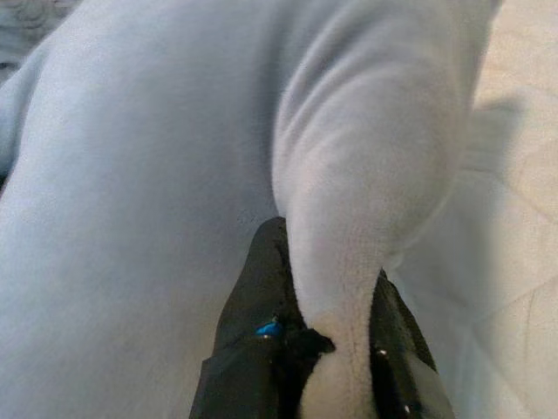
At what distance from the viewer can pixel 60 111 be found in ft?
0.382

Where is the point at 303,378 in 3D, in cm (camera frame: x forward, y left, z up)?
(5.8, -0.4, -2.8)

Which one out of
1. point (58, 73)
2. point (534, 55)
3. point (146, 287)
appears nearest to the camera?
point (146, 287)

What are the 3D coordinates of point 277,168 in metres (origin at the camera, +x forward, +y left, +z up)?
(0.097, 0.000, 0.011)

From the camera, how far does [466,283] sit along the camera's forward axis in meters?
0.260

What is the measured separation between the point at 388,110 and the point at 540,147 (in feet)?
0.967

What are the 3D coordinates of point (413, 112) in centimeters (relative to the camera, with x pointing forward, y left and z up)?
(8.0, -3.0, 2.1)

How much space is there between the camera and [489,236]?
27.3 cm

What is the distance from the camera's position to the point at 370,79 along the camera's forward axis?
0.084 m

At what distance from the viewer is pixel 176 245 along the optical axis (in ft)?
0.324

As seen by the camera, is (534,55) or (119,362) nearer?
(119,362)

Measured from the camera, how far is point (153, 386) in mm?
88

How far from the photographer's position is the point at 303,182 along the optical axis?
0.074 meters

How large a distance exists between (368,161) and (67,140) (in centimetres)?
9.3

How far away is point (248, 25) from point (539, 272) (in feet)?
0.804

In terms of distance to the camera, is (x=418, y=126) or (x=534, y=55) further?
(x=534, y=55)

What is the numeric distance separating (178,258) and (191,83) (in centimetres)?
5.3

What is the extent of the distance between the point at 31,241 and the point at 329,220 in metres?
0.089

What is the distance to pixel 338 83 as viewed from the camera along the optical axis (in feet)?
0.288

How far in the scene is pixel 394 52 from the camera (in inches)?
3.40

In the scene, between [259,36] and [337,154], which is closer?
[337,154]

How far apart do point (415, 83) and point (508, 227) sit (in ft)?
0.781

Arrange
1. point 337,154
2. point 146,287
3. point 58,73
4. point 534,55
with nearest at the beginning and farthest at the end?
point 337,154 < point 146,287 < point 58,73 < point 534,55
